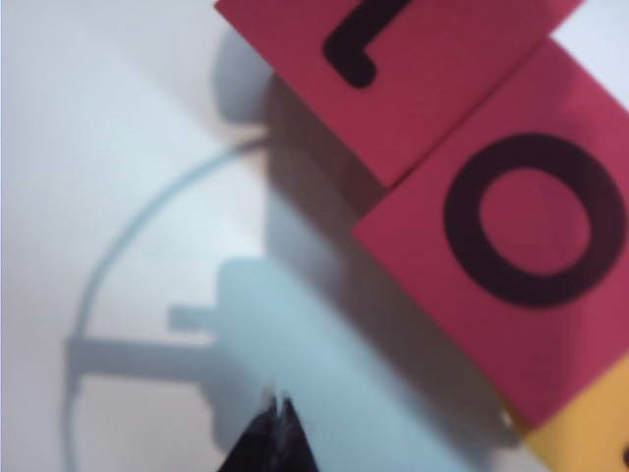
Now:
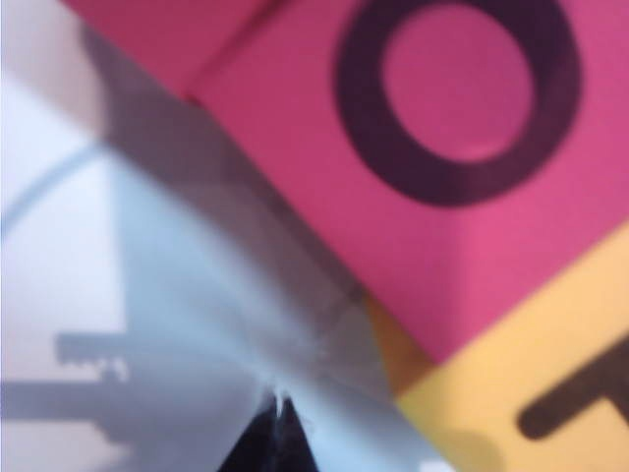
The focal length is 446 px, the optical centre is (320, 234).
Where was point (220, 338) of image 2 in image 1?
[360, 355]
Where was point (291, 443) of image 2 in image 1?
on the gripper
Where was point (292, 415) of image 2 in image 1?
on the gripper
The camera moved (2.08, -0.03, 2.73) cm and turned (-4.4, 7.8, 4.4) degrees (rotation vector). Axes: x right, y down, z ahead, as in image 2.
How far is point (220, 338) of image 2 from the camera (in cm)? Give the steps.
Match in image 1: (360, 355)
Lens distortion: small
With the camera's turn undone = (360, 355) rotated by (4.4, -7.8, -4.4) degrees = (307, 317)
Shift in x = 307 - 220 = 87 px
Pixels from centre = 307 - 320 = -13 px
Depth = (focal length · move right - pixels from centre · move ahead) / shift = (446 · 2.08 - (-13) · 2.73) / 87 = (927.68 - (-35.49)) / 87 = 963.17 / 87 = 11.1 cm
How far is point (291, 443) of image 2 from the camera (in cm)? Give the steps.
Match in image 1: it moves with the camera, so can't triangulate
Estimated depth ≈ 7.9 cm
